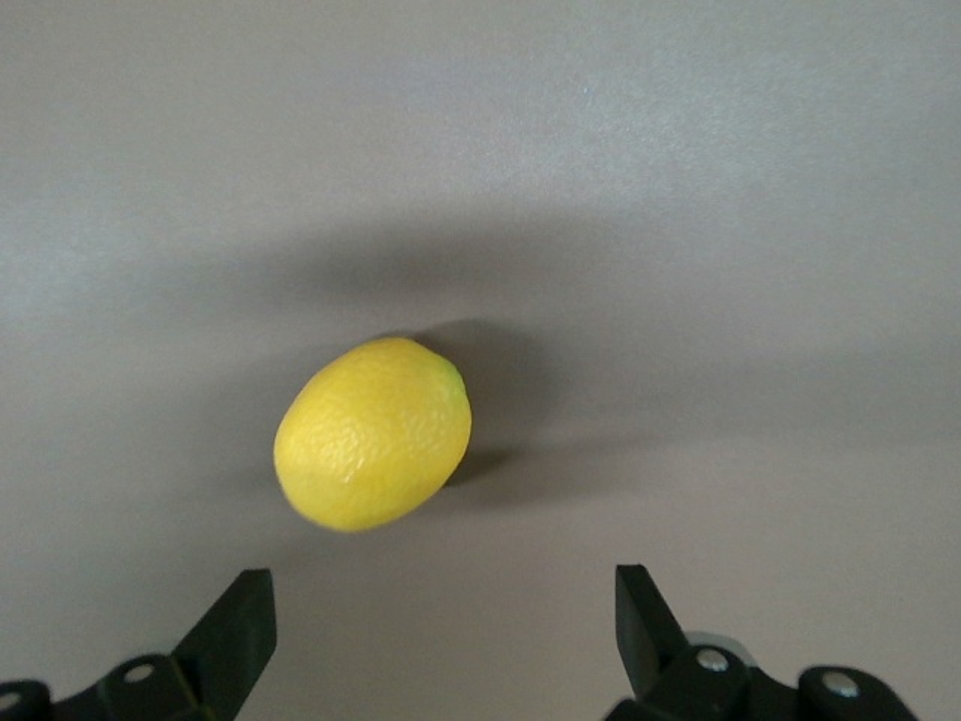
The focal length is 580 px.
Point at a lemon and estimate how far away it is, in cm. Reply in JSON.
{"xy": [376, 431], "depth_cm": 19.8}
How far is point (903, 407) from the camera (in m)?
0.240
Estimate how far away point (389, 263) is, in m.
0.242
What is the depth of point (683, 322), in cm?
23.8
